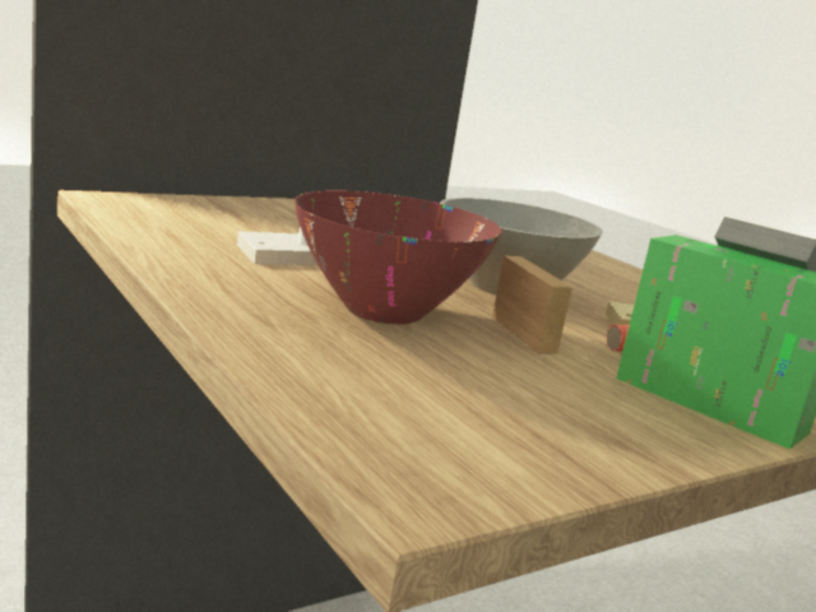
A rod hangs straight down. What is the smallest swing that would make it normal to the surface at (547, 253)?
65°.

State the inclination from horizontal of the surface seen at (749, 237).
58°.

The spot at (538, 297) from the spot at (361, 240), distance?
5.7 inches.

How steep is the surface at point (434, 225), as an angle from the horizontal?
66°.

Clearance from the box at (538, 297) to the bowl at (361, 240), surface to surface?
0.8 inches.

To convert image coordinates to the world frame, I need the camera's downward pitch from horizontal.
17°.

